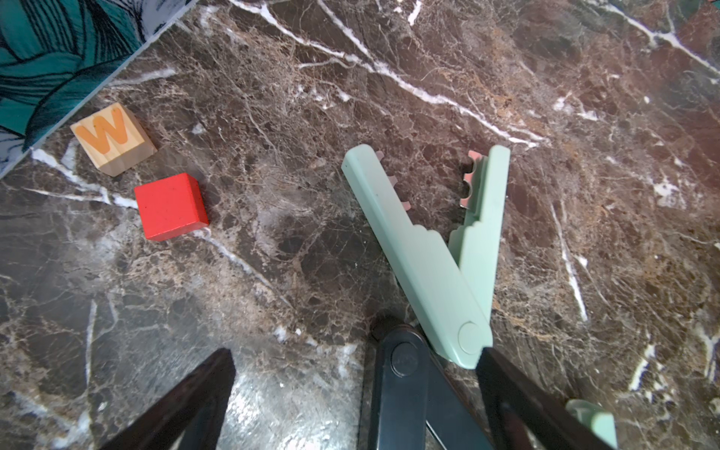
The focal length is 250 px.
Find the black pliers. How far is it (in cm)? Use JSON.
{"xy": [400, 389], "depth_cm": 13.5}
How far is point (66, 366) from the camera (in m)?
0.14
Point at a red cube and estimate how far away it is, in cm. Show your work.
Location: (171, 212)
Endpoints: (162, 179), (179, 235)
Size in the image = √((179 − 162)² + (235 − 179)²) = 59 px
Physical size ≈ 3.3 cm
Depth = focal length × physical size / size in the image = 250 × 3.3 / 59 = 14.0 cm
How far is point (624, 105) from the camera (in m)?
0.23
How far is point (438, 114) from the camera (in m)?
0.20
